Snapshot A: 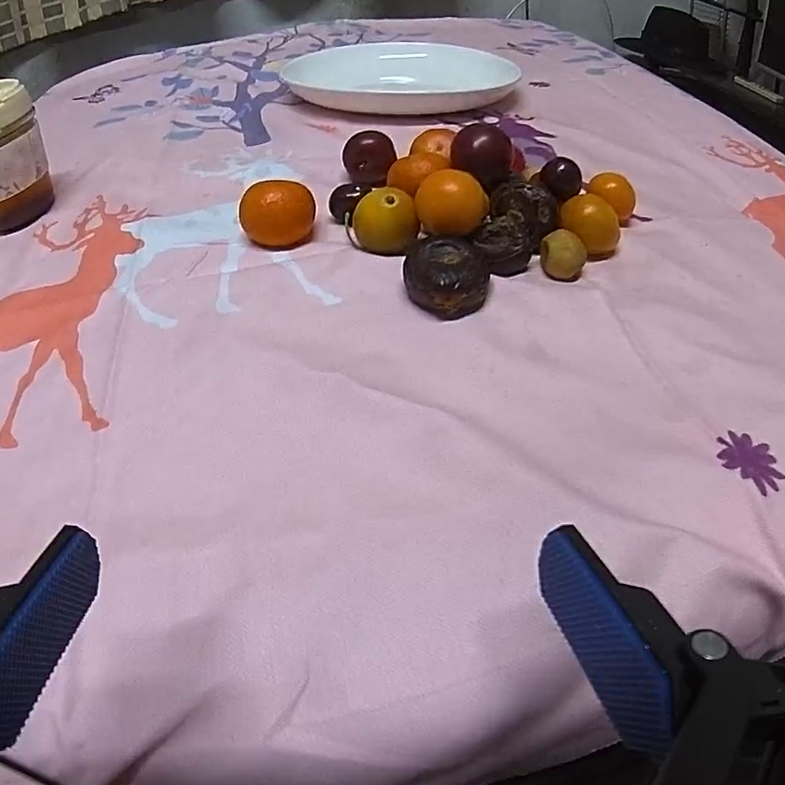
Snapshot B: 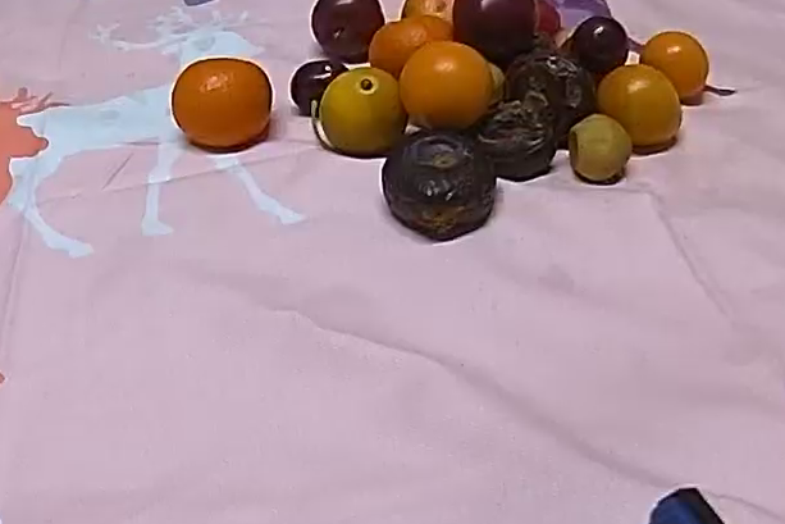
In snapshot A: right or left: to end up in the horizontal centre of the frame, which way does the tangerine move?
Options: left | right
right

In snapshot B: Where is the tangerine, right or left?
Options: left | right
left

